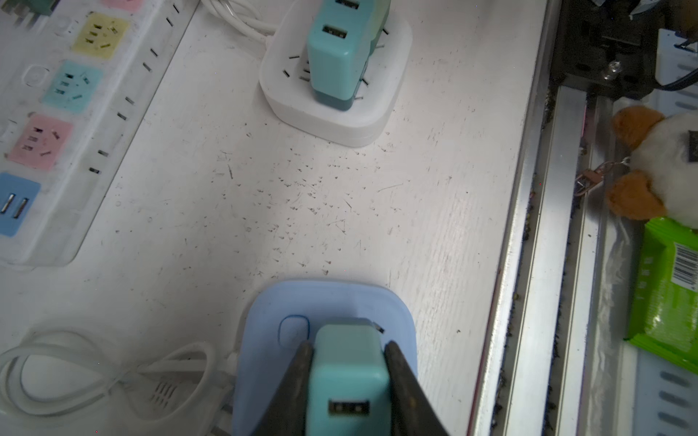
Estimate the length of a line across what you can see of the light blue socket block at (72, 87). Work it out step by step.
Actual span ≈ 3.3 cm
Edges: (62, 108), (83, 65)
Span in pixels = sqrt((83 - 62)^2 + (108 - 65)^2) = 48 px
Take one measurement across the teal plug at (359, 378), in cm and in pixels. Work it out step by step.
Actual span ≈ 2.4 cm
Edges: (309, 378), (389, 378)
Span in pixels = 389 - 309 = 80 px
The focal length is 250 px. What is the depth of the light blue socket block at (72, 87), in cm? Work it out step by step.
Distance = focal length * actual span / span in pixels = 250 * 3.3 / 48 = 17.2 cm
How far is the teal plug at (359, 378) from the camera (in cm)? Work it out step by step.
Distance = focal length * actual span / span in pixels = 250 * 2.4 / 80 = 7.5 cm
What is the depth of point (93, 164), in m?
0.17
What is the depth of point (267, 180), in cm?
18.8
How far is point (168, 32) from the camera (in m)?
0.20
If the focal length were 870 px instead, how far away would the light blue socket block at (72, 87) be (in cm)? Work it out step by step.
Distance = focal length * actual span / span in pixels = 870 * 3.3 / 48 = 59.8 cm
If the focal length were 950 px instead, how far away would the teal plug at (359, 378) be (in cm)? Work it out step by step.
Distance = focal length * actual span / span in pixels = 950 * 2.4 / 80 = 28.5 cm
